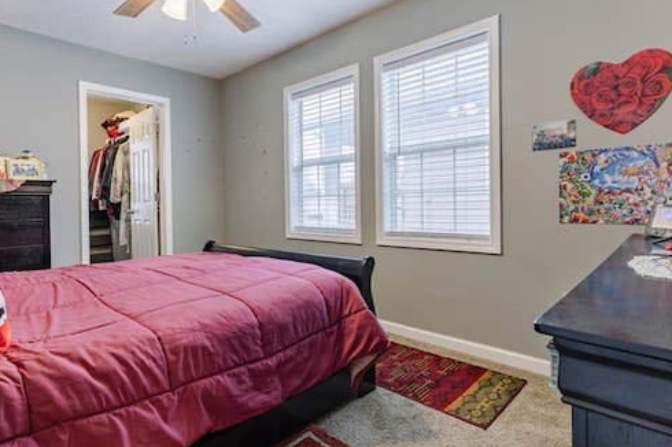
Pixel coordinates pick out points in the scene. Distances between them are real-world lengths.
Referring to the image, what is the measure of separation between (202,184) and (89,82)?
4.64ft

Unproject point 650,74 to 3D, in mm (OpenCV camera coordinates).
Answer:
(1511, -726, 1988)

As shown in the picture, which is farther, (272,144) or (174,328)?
(272,144)

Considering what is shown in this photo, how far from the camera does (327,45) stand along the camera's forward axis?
3.26 metres

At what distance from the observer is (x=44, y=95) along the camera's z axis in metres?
2.96

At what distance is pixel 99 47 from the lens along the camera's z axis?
320cm

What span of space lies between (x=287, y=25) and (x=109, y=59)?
170 cm

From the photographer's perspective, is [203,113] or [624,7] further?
[203,113]

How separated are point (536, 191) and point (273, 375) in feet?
5.94

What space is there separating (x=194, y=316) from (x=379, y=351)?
3.18ft

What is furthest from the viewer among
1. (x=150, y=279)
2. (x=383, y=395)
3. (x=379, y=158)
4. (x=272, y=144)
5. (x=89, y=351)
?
(x=272, y=144)

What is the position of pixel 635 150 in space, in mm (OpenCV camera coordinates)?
(1477, -371, 2052)

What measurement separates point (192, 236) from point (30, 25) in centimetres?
228

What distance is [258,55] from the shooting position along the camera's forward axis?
3.64 metres

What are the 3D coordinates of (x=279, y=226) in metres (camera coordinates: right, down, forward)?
(-0.58, 0.03, 3.81)

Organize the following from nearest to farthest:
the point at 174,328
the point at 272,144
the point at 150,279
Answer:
the point at 174,328, the point at 150,279, the point at 272,144

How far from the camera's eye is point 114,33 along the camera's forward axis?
296 centimetres

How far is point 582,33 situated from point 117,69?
3.58 meters

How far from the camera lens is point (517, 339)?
2456mm

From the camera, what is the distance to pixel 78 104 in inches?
124

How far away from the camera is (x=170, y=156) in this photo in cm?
379

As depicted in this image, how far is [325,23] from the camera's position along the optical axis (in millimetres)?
3084
